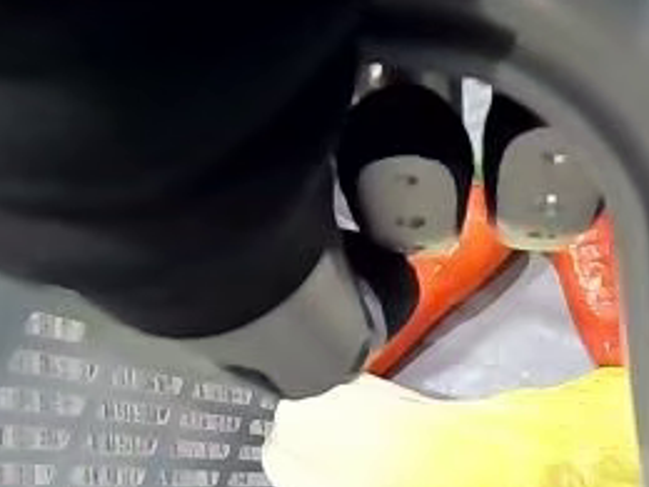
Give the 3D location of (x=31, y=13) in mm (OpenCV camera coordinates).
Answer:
(-20, -16, 55)

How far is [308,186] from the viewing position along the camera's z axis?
0.08 meters

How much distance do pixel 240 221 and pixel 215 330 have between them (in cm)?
2.1

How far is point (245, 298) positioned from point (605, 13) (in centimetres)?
4.7

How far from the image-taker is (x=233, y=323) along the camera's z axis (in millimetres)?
88

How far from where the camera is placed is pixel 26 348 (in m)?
0.33

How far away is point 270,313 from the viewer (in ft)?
0.29

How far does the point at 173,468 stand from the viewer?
0.38m

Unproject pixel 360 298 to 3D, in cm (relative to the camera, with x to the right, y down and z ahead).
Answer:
(0.5, 0.8, 10.3)

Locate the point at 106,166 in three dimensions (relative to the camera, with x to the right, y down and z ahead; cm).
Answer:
(-1.7, -0.6, 6.2)

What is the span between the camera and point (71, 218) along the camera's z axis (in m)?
0.07

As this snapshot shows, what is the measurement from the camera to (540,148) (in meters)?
0.09

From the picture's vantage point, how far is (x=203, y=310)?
0.274 feet

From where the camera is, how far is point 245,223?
0.241 ft

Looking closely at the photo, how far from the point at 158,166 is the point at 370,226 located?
4.9 centimetres
